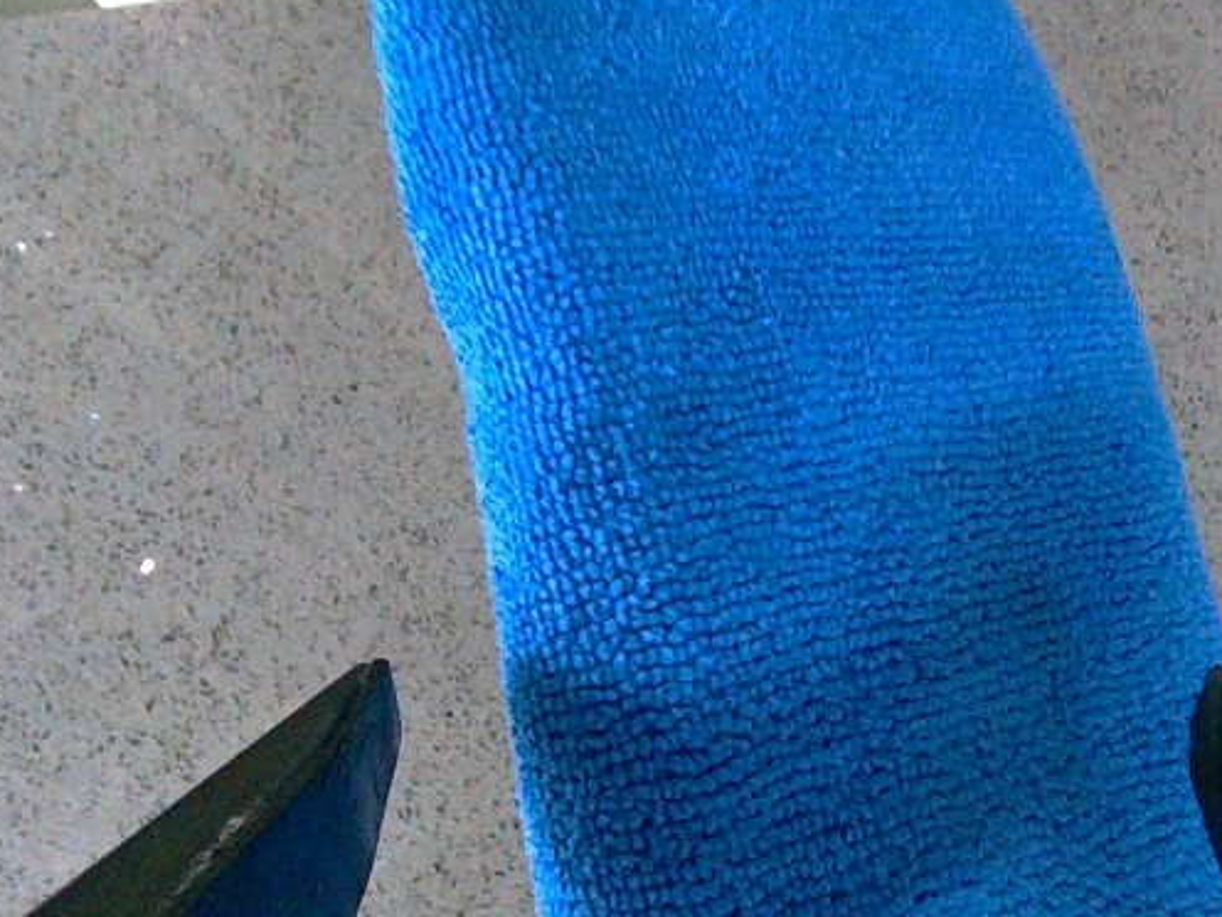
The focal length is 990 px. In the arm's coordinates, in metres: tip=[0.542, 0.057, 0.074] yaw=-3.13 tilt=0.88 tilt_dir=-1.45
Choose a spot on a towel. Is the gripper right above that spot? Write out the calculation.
Towel: pixel (858, 617)
Spot straight below the gripper: (777, 705)
Gap right in the picture ≈ 0.008 m
Gap up in the picture ≈ 0.010 m
Picture right, in the arm's axes = (cos(yaw), sin(yaw)) = (cos(-3.13), sin(-3.13)) = (-1.000, -0.012)
Picture up, in the arm's axes = (-sin(yaw), cos(yaw)) = (0.012, -1.000)
Move = gap right × picture right + gap up × picture up = 0.008 × (-1.000, -0.012) + 0.010 × (0.012, -1.000) = (-0.008, -0.010) m
Goal = tip + move = (0.542, 0.057) + (-0.008, -0.010) = (0.534, 0.047) m
Distance to move = √((-0.008)² + (-0.010)²) = 0.013 m
Lined up (within 0.02 m)? 0.013 < 0.02, so yes
